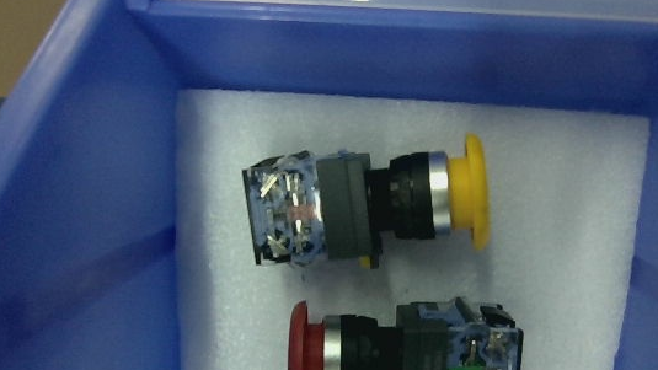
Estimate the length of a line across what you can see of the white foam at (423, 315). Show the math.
Physical span ≈ 16.9 cm
Opposite edges: (180, 304), (620, 324)
Span in pixels = √((620 - 180)² + (324 - 304)²) = 440 px
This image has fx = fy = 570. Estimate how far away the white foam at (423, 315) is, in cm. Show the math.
Distance from the camera = focal length × physical span / span in pixels = 570 × 16.9 / 440 = 21.9 cm
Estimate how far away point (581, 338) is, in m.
0.216
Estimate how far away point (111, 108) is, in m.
0.169
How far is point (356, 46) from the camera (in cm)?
18.1
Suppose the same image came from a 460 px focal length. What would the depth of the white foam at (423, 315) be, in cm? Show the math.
Distance from the camera = focal length × physical span / span in pixels = 460 × 16.9 / 440 = 17.7 cm
